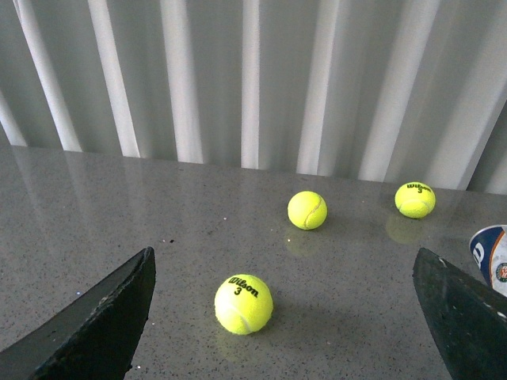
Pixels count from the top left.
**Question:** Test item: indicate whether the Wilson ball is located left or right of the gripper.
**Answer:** Left.

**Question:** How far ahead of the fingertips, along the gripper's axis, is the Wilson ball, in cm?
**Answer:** About 16.2 cm.

